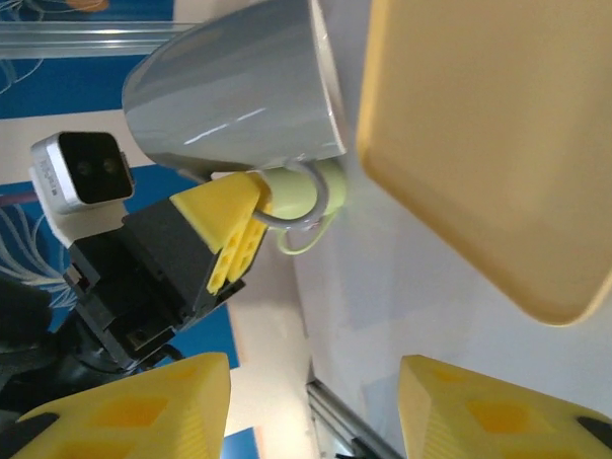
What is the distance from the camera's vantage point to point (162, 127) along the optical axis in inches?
7.74

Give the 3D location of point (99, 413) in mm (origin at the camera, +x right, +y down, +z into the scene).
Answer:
(-34, 31, 66)

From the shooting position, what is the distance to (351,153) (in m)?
0.466

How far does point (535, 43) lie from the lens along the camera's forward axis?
230 millimetres

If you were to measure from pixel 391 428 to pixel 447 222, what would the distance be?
1.028 feet

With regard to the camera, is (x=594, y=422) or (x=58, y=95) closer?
(x=594, y=422)

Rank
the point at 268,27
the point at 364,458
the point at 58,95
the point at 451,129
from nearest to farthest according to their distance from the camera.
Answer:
the point at 268,27, the point at 451,129, the point at 364,458, the point at 58,95

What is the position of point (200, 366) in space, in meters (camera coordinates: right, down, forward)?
(-0.022, 0.028, 0.082)

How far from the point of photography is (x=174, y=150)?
8.05 inches

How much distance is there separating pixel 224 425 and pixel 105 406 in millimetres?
31

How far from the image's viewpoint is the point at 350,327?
569mm

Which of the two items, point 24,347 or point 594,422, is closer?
point 594,422

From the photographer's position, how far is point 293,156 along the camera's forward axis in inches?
7.74

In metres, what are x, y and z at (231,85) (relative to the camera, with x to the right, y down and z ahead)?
(-0.033, -0.064, 0.178)

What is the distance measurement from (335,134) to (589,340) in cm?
19.9

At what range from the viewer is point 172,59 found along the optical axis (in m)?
0.189

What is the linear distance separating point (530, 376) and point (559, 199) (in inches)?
5.23

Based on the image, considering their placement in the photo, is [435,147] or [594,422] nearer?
[594,422]

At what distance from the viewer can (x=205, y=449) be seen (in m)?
0.075

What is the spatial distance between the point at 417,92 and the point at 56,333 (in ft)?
1.052

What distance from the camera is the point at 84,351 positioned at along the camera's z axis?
0.780 feet

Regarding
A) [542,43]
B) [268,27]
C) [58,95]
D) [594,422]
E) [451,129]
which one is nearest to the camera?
[594,422]

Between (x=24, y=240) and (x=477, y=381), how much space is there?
773 mm
